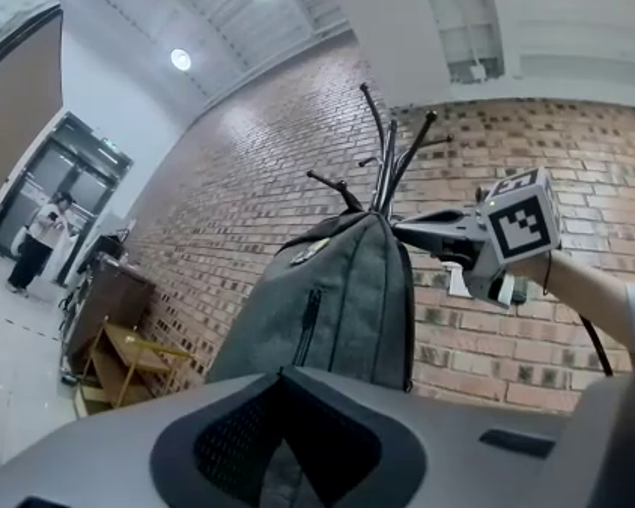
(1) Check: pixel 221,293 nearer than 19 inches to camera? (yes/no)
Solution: No
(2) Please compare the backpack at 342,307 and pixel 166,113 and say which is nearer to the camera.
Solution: The backpack at 342,307
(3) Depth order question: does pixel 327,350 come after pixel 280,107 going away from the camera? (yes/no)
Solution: No
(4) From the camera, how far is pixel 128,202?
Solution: Around 135.8 inches
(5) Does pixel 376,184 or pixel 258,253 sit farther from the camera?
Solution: Pixel 258,253
